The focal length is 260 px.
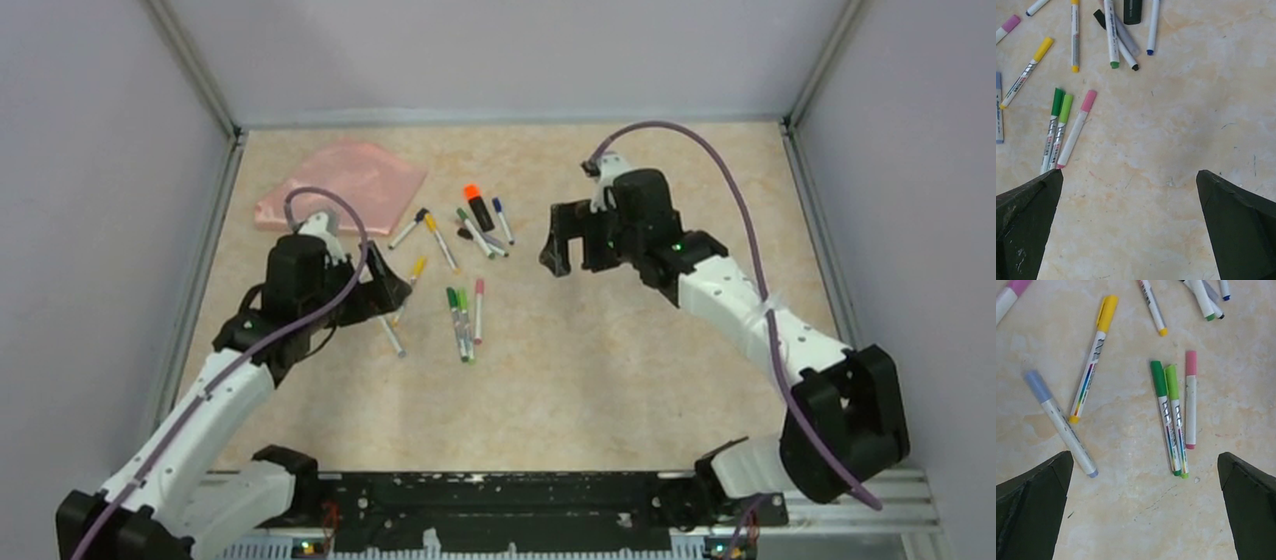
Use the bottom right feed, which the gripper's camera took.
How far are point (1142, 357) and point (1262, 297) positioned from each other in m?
0.225

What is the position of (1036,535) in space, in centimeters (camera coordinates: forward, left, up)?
(10.2, 4.0, -4.6)

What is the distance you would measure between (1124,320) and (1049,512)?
0.231 m

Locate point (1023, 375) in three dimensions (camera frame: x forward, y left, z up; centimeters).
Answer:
(24.7, 10.7, 4.2)

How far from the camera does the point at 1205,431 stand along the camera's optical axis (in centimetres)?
33.8

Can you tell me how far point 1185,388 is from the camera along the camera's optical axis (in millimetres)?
323

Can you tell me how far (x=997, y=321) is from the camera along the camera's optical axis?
0.235 meters

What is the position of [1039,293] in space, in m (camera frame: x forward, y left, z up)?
(0.252, 0.093, 0.122)

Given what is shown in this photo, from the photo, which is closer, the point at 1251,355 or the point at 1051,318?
the point at 1051,318

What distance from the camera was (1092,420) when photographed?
276 mm

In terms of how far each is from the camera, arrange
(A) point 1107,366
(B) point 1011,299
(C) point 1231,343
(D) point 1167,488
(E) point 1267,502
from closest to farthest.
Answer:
(E) point 1267,502
(B) point 1011,299
(A) point 1107,366
(D) point 1167,488
(C) point 1231,343

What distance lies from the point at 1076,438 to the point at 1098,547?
0.408 feet

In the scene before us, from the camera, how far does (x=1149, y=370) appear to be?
30.2 cm

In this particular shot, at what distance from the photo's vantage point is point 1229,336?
35.0 cm

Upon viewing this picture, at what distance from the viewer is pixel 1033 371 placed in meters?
0.249

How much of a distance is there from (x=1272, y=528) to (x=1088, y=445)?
215 millimetres

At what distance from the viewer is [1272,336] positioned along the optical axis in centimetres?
38.7

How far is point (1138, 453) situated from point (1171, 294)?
0.645 ft

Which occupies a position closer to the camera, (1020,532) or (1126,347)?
(1020,532)

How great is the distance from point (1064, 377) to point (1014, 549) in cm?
20.0

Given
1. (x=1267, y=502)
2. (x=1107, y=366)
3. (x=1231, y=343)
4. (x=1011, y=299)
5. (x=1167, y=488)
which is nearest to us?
(x=1267, y=502)

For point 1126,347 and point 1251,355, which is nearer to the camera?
point 1126,347

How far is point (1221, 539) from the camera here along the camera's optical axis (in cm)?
35.5
